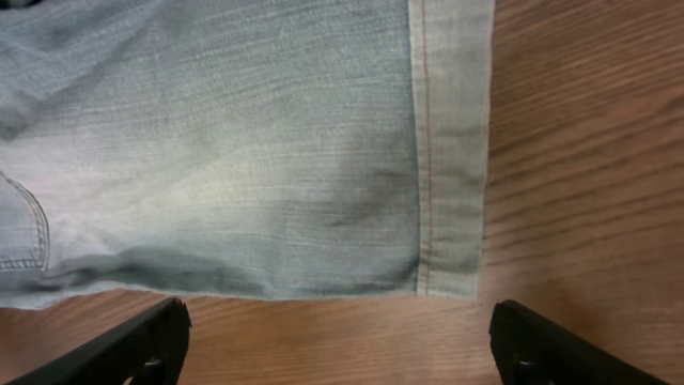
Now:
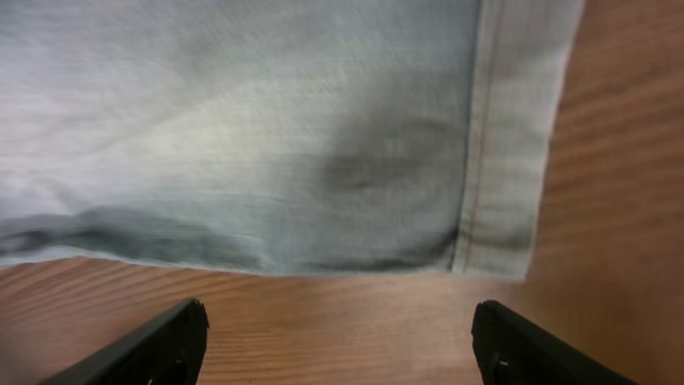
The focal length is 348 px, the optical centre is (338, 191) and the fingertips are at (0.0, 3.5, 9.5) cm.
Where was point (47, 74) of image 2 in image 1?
[95, 149]
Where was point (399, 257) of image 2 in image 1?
[374, 282]
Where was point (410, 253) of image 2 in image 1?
[382, 278]
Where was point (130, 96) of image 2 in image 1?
[155, 165]
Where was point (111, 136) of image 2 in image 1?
[142, 193]
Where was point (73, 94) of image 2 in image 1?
[113, 166]
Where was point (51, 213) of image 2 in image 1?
[98, 253]
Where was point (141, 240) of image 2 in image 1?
[168, 273]
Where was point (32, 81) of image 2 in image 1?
[85, 154]
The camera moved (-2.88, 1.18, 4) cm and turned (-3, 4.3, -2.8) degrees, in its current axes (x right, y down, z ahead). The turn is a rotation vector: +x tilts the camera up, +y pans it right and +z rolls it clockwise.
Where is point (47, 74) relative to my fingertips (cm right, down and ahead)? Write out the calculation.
In image 1: (95, 149)
Lens distortion: small
With the camera's turn undone = (95, 149) rotated by (3, -4.3, 2.8) degrees = (54, 114)
Disparity in y = 114 - 74 = 40 px
Pixels from centre = 114 - 191 = -77 px
Depth = (focal length · move down - pixels from centre · move ahead) / disparity = (348 · 1.18 - (-77) · 4) / 40 = (410.64 - (-308)) / 40 = 718.64 / 40 = 18.0 cm
Right of the camera ≈ -15.3 cm
Down from the camera ≈ -6.1 cm
Offset = (right, down, depth) - fingertips = (-15.3, -6.1, 18.0) - (0.0, 3.5, 9.5) = (-15.3, -9.6, 8.5) cm
Between the fingers? no
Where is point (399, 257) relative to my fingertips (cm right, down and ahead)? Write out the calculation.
In image 1: (374, 282)
Lens distortion: small
With the camera's turn undone = (374, 282) rotated by (3, -4.3, 2.8) degrees = (344, 263)
Disparity in x = 344 - 399 = -55 px
Pixels from centre = 344 - 338 = 6 px
Depth = (focal length · move right - pixels from centre · move ahead) / disparity = (348 · (-2.88) - 6 · 4) / (-55) = (-1002.24 - 24) / (-55) = -1026.24 / (-55) = 18.7 cm
Right of the camera = (x - centre x) · depth / focal length = (399 - 338) · 18.7 / 348 = 3.3 cm
Down from the camera = (y - centre y) · depth / focal length = (257 - 191) · 18.7 / 348 = 3.5 cm
Offset = (right, down, depth) - fingertips = (3.3, 3.5, 18.7) - (0.0, 3.5, 9.5) = (3.3, 0.0, 9.2) cm
Between the fingers? no
